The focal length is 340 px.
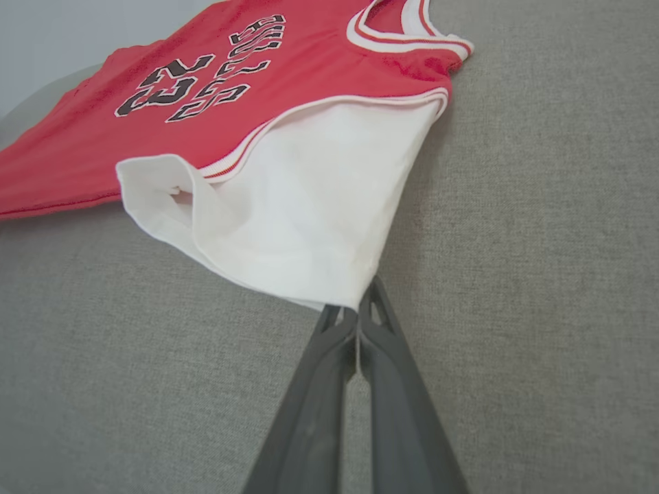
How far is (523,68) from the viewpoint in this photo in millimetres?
179

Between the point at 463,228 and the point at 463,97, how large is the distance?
8.7 cm

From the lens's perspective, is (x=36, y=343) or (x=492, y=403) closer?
(x=492, y=403)

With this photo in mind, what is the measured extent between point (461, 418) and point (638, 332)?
68 mm

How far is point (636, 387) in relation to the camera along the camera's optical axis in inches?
3.81

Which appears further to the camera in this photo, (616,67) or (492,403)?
(616,67)

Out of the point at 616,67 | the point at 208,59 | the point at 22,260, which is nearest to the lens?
the point at 616,67

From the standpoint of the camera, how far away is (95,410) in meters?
0.180

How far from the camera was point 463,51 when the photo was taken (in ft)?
0.646

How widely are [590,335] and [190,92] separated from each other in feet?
0.982

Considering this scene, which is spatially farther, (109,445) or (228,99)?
(228,99)

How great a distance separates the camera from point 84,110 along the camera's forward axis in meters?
0.328

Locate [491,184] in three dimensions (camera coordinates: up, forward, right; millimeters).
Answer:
(29, 149, 75)

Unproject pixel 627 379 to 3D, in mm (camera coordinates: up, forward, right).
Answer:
(-44, 99, 97)

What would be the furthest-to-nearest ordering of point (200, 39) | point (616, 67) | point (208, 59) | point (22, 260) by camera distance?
point (200, 39)
point (208, 59)
point (22, 260)
point (616, 67)

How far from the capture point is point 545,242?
0.129 m

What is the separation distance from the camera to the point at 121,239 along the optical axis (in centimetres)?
22.8

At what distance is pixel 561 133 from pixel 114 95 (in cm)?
37.0

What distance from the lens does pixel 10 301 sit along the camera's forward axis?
246 millimetres

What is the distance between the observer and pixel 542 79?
0.557 ft

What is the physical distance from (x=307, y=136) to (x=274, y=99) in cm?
6.6

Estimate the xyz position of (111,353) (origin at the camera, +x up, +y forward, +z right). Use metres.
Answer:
(-0.057, 0.190, -0.116)

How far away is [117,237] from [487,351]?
22.9 cm
